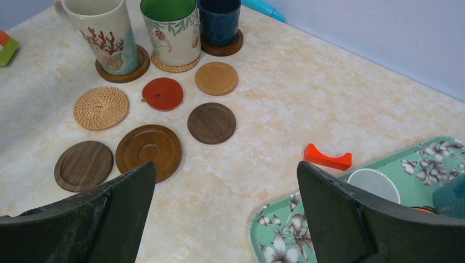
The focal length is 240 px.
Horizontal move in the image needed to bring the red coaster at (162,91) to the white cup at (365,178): right.
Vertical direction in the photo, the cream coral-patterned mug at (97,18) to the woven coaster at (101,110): down.
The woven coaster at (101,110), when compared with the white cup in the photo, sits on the left.
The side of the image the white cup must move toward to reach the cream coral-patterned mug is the left.
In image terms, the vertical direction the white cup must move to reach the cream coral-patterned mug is up.
